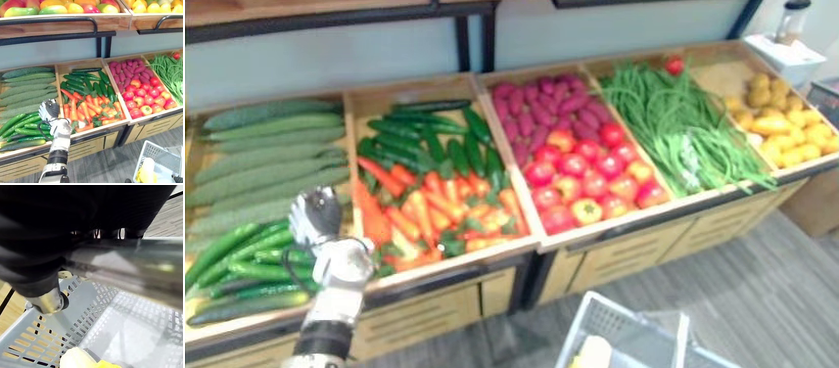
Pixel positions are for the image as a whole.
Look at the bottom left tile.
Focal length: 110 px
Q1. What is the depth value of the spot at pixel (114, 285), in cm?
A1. Roughly 6.2 cm.

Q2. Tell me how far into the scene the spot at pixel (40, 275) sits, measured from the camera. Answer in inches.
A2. Roughly 2.5 in.

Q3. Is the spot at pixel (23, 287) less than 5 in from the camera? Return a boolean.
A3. True

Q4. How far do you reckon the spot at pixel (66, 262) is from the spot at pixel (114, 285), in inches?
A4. Roughly 1.4 in.

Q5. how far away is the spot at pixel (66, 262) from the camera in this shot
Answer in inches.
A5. Roughly 2.9 in.

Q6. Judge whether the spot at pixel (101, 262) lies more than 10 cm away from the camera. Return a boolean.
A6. False

